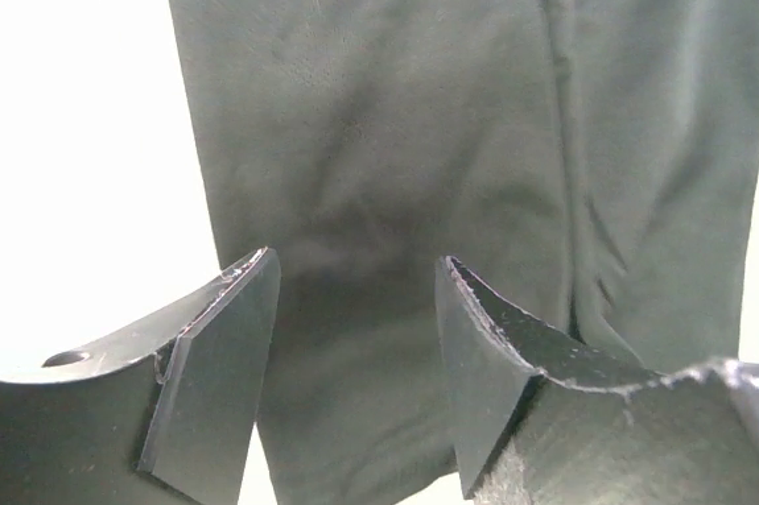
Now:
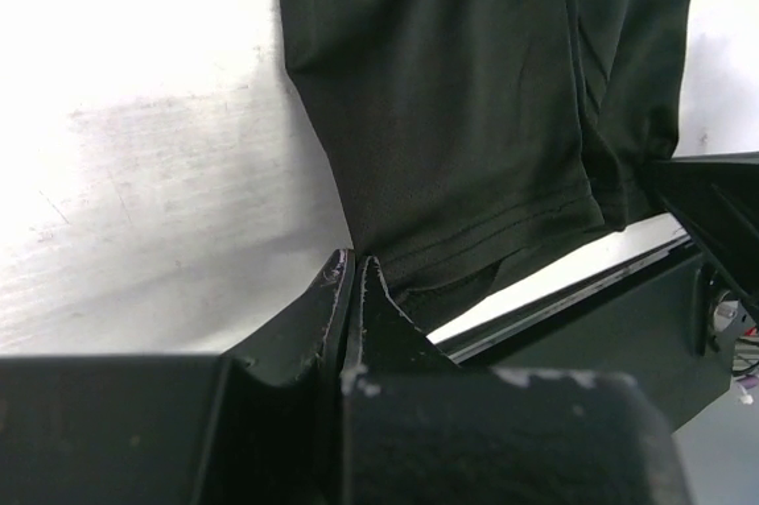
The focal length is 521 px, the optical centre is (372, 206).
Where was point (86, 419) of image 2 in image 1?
on the gripper
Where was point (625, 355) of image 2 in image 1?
out of view
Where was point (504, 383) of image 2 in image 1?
on the gripper
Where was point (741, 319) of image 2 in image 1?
out of view
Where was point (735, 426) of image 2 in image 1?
out of view
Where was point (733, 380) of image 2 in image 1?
out of view
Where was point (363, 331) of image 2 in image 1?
on the gripper
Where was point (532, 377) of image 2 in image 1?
on the gripper
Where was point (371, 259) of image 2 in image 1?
on the gripper
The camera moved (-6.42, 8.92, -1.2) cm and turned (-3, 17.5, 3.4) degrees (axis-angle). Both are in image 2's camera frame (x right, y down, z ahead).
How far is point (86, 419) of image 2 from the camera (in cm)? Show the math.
Same point in image 1: it moves with the camera, so can't triangulate
Depth by eye ≈ 3.1 cm
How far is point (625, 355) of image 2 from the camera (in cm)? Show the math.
Same point in image 1: out of view, so can't triangulate
Depth by eye ≈ 31.6 cm
